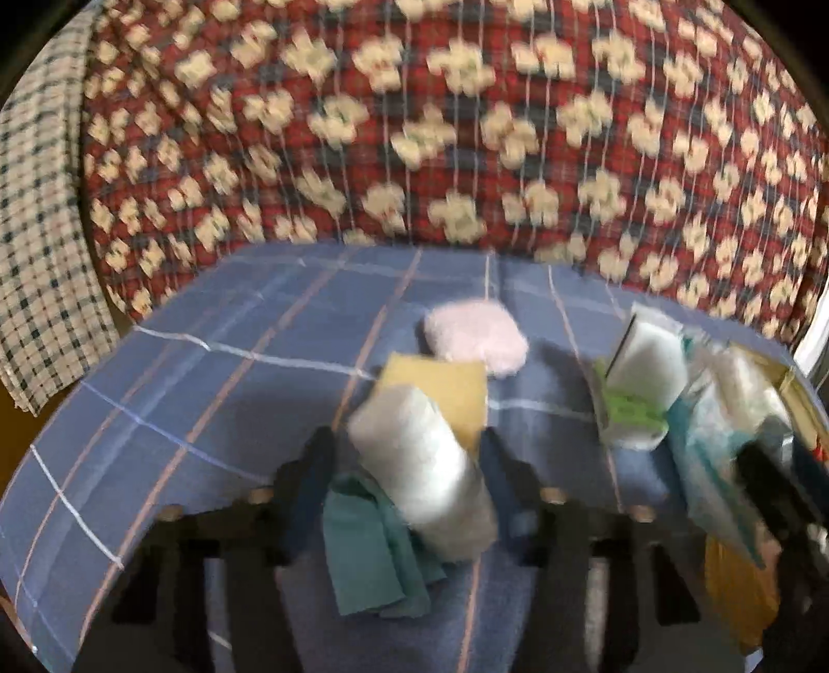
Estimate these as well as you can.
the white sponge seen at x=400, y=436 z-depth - 10.1 cm
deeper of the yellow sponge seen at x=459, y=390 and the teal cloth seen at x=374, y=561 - the yellow sponge
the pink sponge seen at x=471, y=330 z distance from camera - 21.8 cm
